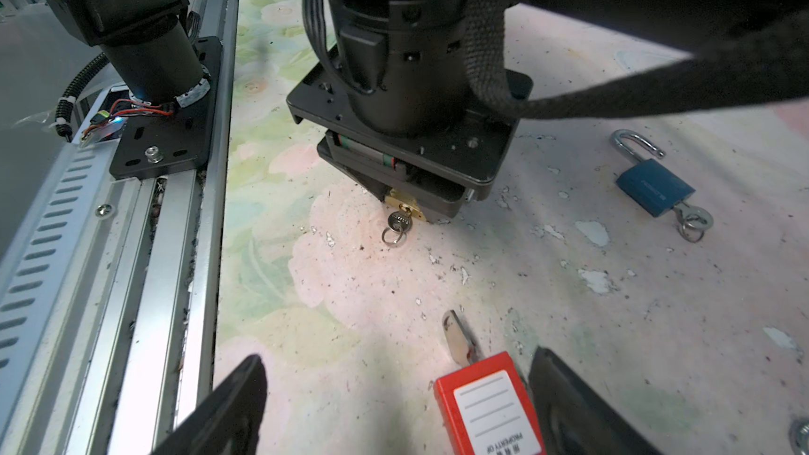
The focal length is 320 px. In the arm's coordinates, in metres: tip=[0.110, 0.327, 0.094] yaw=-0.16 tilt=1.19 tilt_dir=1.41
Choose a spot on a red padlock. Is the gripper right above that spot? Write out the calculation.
Red padlock: pixel (490, 408)
Where the gripper would land: (393, 416)
Offset right in the picture ≈ 0.045 m
Offset up in the picture ≈ -0.001 m
Picture right, in the arm's axes = (cos(yaw), sin(yaw)) = (cos(-0.16), sin(-0.16)) = (0.987, -0.159)
Picture up, in the arm's axes = (-sin(yaw), cos(yaw)) = (0.159, 0.987)
Move = offset right * picture right + offset up * picture up = 0.045 * (0.987, -0.159) + (-0.001) * (0.159, 0.987) = (0.044, -0.008) m
Goal = tip + move = (0.110, 0.327) + (0.044, -0.008) = (0.154, 0.319) m
Length of the move = sqrt(0.044^2 + (-0.008)^2) = 0.045 m
Lined up (within 0.02 m)? 0.045 >= 0.02, so no
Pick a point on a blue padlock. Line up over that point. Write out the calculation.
Blue padlock: pixel (655, 188)
Where the gripper would land: (393, 416)
Offset right in the picture ≈ 0.186 m
Offset up in the picture ≈ 0.121 m
Picture right, in the arm's axes = (cos(yaw), sin(yaw)) = (cos(-0.16), sin(-0.16)) = (0.987, -0.159)
Picture up, in the arm's axes = (-sin(yaw), cos(yaw)) = (0.159, 0.987)
Move = offset right * picture right + offset up * picture up = 0.186 * (0.987, -0.159) + 0.121 * (0.159, 0.987) = (0.203, 0.090) m
Goal = tip + move = (0.110, 0.327) + (0.203, 0.090) = (0.313, 0.417) m
Length of the move = sqrt(0.203^2 + 0.090^2) = 0.222 m
Lined up to begin with (within 0.02 m)? 0.222 >= 0.02, so no
